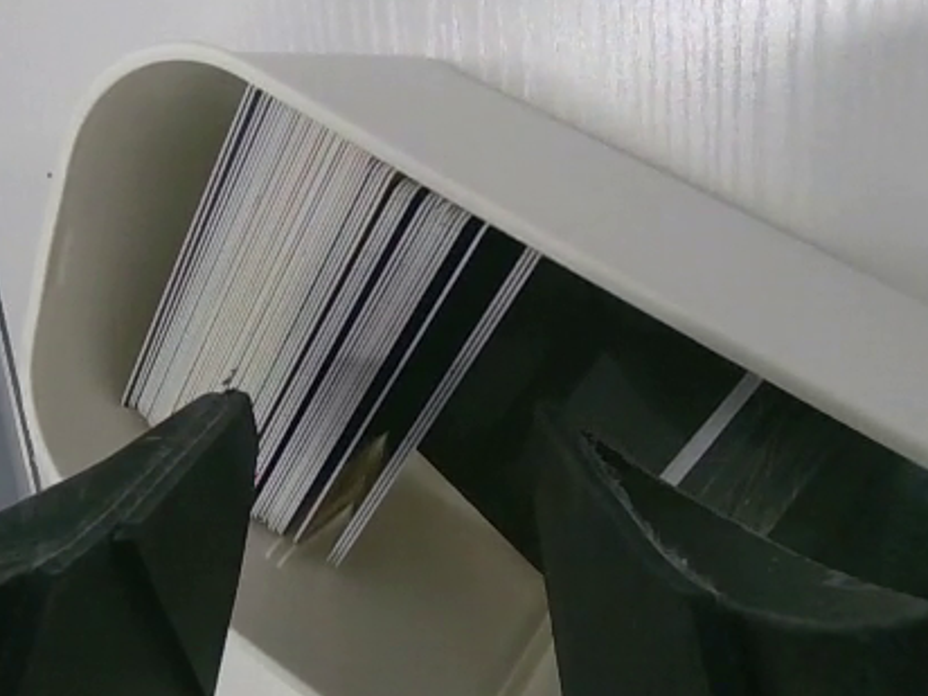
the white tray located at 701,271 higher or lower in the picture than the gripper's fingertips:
Higher.
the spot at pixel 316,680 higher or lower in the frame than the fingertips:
Lower.
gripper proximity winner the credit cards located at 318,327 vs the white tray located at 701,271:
The credit cards.
